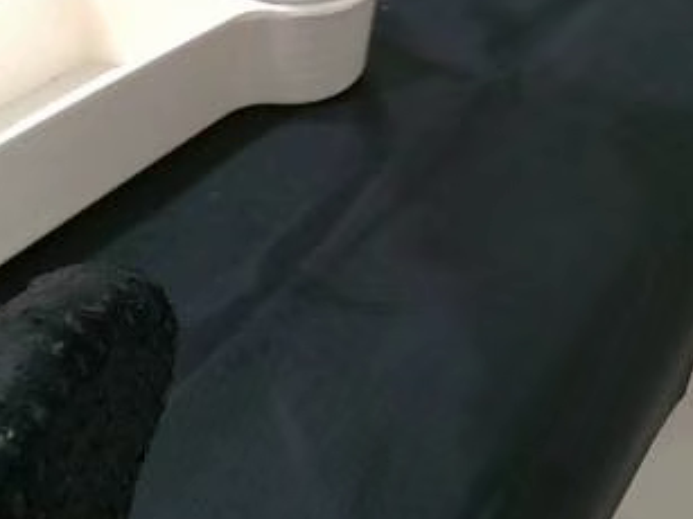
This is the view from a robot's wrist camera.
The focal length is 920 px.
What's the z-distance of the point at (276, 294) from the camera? 23.0 cm, roughly.
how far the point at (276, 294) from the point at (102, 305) It comes to 14.6 cm.
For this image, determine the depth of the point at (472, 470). Its depth is about 20.0 cm.
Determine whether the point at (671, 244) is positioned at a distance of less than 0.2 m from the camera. no
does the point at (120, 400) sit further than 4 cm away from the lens yes
